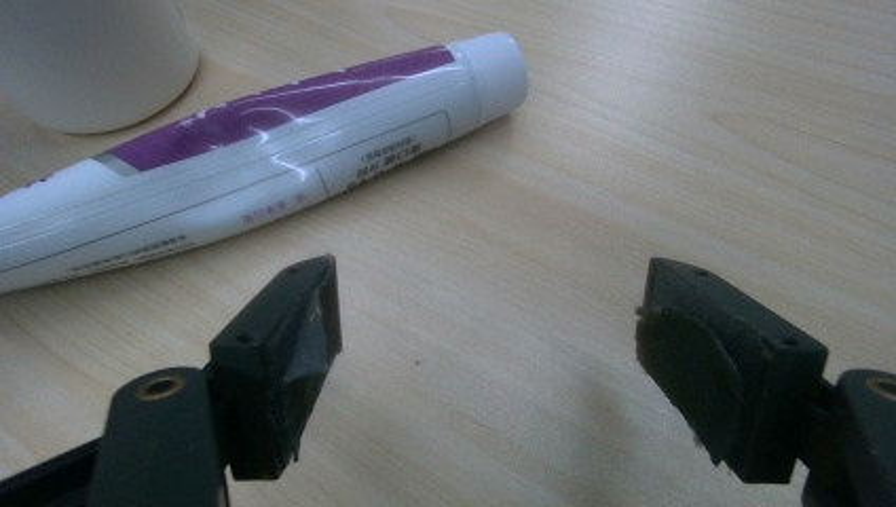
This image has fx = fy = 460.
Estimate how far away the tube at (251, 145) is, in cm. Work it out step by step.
Actual size ≈ 3.7 cm
Edge pixels: (236, 99), (276, 218)
Size in pixels = sqrt((276 - 236)^2 + (218 - 99)^2) = 126 px
Distance = focal length * actual size / size in pixels = 460 * 3.7 / 126 = 13.5 cm
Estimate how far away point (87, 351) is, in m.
0.131
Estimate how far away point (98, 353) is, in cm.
13.1
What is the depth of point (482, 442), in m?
0.115
